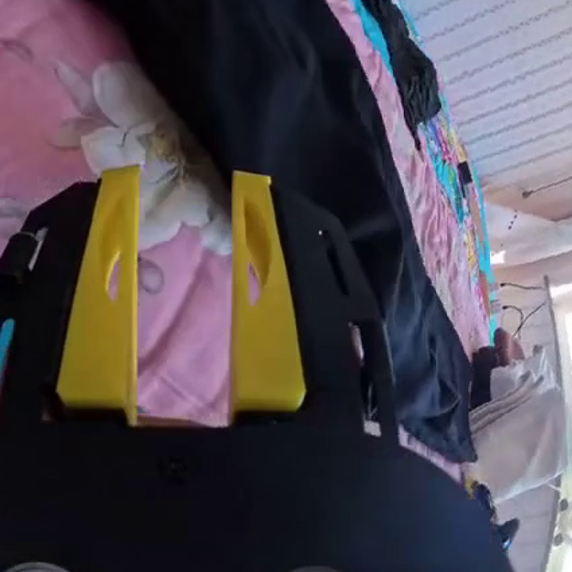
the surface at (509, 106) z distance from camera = 2.52m.
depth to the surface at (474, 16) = 2.01m.
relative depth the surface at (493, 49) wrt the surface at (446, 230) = 0.86m.
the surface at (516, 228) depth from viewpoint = 3.15m.
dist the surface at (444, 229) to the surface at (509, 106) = 2.04m.
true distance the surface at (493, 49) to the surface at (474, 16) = 0.28m.
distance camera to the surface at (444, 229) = 1.29m.
